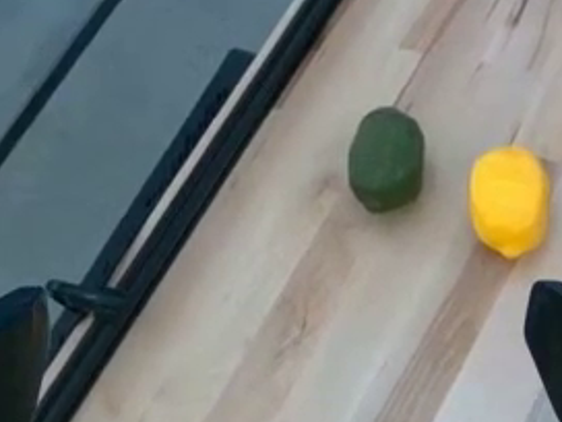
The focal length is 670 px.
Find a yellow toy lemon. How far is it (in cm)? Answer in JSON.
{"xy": [511, 181], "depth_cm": 40.2}
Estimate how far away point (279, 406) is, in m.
0.442
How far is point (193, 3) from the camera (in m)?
2.013
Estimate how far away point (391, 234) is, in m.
0.465
